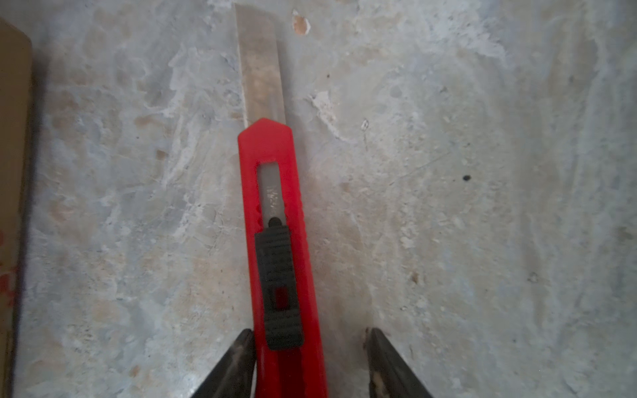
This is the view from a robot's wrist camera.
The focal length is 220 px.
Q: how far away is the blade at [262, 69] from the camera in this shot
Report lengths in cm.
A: 10.5 cm
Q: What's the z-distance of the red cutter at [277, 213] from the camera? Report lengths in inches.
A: 3.5 in
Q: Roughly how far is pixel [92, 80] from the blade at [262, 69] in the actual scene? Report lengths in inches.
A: 3.3 in
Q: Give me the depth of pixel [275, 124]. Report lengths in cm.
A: 9.4 cm
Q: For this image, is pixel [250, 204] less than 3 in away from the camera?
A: Nope
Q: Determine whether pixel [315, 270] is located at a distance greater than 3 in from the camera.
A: Yep
